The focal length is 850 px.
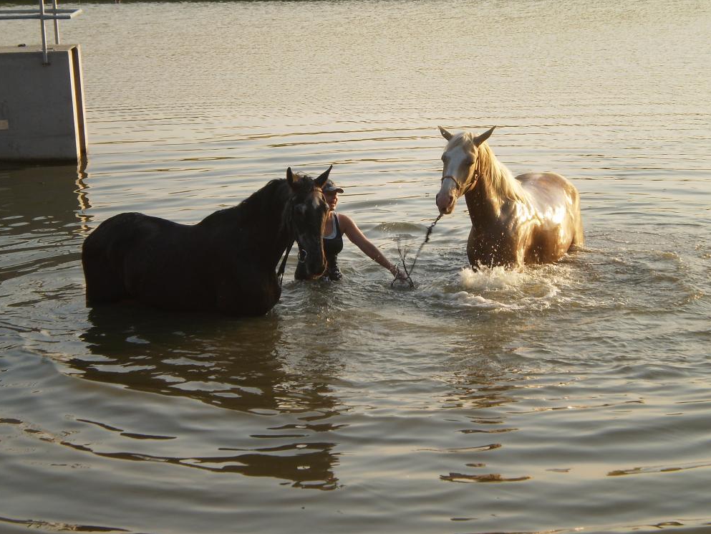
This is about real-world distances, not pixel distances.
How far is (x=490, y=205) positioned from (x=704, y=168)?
240 inches

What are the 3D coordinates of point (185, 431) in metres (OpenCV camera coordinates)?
(-1.06, 1.02, 5.32)

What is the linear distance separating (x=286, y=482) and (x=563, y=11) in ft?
93.0

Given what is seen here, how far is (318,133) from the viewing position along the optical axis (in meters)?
15.0

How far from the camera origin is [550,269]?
27.9 feet

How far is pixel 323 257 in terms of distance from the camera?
626 cm

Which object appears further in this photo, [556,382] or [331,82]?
[331,82]

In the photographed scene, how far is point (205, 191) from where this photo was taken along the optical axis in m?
11.8

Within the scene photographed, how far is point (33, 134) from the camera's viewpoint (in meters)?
13.6

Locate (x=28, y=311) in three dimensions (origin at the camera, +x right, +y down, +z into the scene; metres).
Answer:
(-2.91, 0.39, 7.57)

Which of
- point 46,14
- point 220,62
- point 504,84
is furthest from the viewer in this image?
point 220,62

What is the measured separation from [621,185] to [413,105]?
6261mm

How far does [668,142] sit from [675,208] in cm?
351

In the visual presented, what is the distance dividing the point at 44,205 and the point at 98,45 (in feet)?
48.4

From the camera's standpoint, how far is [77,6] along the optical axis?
3094 cm

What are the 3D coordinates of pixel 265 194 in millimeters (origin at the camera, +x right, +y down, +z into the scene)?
(-726, -586, 6905)

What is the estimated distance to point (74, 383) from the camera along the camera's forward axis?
6068mm

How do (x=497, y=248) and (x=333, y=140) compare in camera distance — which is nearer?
(x=497, y=248)

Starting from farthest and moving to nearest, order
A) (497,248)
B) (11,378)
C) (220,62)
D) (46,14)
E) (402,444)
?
(220,62)
(46,14)
(497,248)
(11,378)
(402,444)

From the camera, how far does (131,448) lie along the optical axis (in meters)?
5.10

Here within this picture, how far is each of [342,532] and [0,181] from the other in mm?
10254

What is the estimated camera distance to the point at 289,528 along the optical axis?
425 cm
